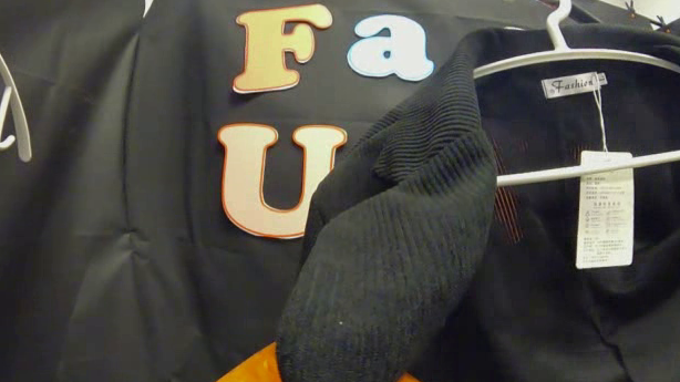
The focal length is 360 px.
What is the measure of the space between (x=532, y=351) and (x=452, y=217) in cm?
14.4

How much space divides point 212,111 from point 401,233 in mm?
859

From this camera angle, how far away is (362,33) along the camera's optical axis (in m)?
0.853

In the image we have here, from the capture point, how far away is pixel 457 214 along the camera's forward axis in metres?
0.132

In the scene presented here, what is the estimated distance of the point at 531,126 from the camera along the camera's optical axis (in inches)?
8.38

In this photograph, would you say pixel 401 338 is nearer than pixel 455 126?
Yes

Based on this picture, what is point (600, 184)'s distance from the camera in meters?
0.182

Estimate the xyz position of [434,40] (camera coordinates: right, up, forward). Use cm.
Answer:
(26.0, 44.8, 83.8)

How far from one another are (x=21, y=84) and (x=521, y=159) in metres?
0.798

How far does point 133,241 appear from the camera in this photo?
81.4cm

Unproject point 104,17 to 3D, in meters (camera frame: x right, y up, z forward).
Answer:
(-0.635, 0.529, 0.690)

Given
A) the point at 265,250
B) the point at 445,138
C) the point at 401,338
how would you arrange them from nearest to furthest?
1. the point at 401,338
2. the point at 445,138
3. the point at 265,250

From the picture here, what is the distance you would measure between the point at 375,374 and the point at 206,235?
32.57 inches

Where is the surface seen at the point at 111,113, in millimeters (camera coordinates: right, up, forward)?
(-606, 226, 776)

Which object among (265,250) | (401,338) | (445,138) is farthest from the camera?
(265,250)

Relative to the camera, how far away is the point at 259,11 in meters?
0.882

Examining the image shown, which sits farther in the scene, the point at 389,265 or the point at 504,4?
the point at 504,4

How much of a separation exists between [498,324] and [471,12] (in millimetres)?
998

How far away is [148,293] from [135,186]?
33.1 centimetres

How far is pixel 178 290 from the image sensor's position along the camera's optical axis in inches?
33.03

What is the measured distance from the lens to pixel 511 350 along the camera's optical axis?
0.184m

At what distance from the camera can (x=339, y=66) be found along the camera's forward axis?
0.851m

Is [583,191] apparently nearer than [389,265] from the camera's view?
No
